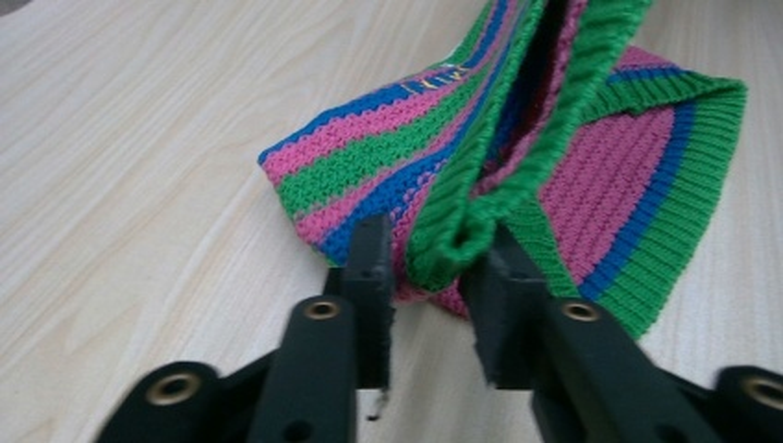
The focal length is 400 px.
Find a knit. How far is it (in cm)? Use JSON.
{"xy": [553, 135], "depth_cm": 9.4}
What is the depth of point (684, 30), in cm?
21.2
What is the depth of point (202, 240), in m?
0.163
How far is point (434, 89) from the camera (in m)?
0.161
